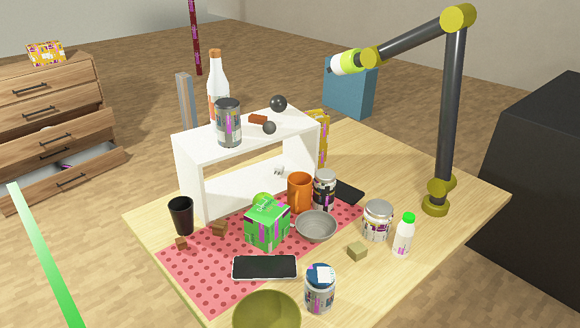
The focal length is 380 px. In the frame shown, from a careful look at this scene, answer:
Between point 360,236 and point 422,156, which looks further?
point 422,156

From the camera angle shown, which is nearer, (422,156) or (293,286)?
(293,286)

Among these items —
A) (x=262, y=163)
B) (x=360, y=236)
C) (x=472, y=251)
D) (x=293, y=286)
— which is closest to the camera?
(x=293, y=286)

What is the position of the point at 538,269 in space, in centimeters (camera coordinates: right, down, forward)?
(110.0, 46.7, 168.8)

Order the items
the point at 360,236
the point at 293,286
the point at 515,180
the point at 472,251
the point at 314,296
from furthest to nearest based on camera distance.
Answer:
the point at 472,251 > the point at 515,180 > the point at 360,236 > the point at 293,286 > the point at 314,296

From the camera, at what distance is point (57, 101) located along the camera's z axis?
6.964ft

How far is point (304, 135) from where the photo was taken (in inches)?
48.32

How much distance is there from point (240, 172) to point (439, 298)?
1070 mm

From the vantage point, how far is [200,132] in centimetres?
109.5

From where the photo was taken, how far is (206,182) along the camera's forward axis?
1.227m

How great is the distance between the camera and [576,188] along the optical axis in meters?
1.459

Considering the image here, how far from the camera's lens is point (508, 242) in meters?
1.750

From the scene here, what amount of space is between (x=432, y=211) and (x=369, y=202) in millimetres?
226

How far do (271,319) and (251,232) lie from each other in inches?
9.27

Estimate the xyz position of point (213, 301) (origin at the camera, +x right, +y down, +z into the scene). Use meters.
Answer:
(-0.176, 0.314, 0.875)

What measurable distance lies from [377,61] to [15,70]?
75.07 inches

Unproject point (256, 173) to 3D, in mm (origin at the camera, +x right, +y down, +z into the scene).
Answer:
(-113, 33, 1274)

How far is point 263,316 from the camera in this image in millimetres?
841

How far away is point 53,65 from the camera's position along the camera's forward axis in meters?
2.051

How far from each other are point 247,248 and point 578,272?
1426 millimetres

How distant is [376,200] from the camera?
1035 mm

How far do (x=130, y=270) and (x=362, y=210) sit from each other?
1.186m

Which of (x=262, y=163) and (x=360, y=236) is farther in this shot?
(x=262, y=163)
